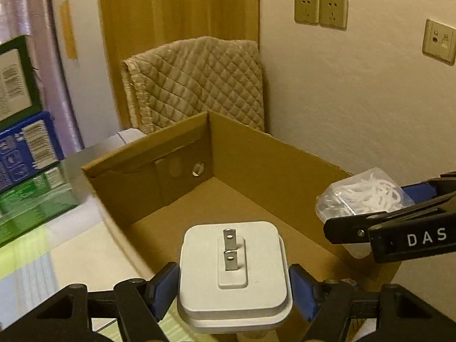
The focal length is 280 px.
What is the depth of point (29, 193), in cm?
35.7
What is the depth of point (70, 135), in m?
1.24
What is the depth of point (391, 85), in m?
0.56
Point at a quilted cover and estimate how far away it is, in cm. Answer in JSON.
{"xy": [177, 80], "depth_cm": 61.5}
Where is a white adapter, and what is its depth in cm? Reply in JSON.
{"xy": [234, 268], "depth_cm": 13.2}
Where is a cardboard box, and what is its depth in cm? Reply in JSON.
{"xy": [203, 170], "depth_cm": 45.9}
